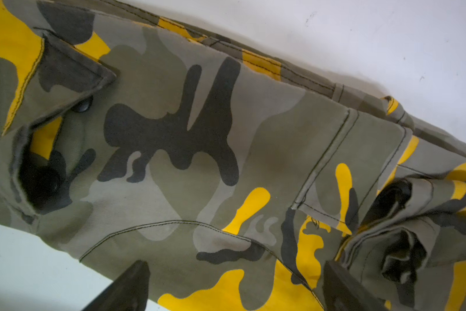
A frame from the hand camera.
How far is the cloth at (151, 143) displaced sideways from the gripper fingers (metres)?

0.062m to the left

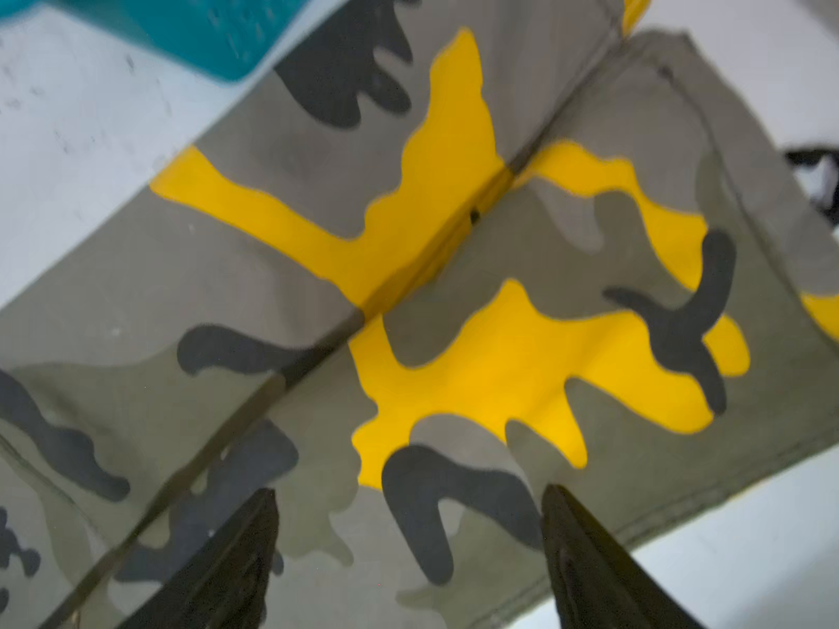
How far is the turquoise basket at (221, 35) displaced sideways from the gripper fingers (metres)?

0.076m to the left

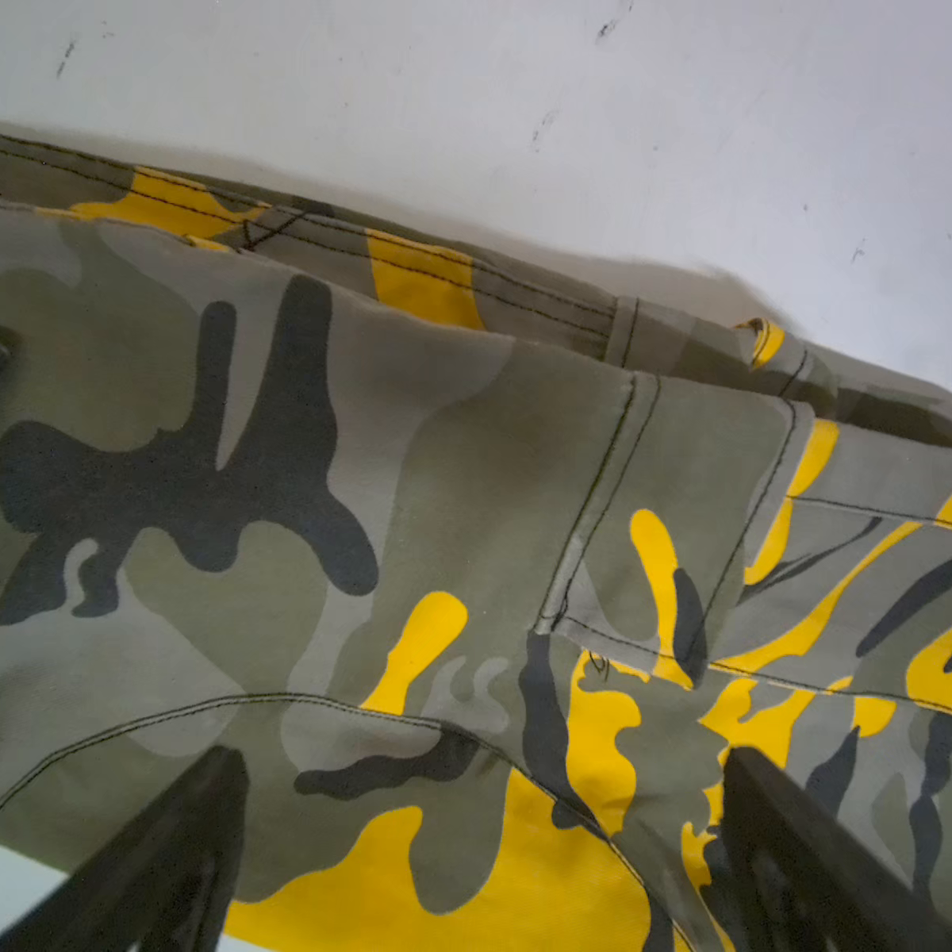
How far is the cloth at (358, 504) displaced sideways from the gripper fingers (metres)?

0.037m to the left

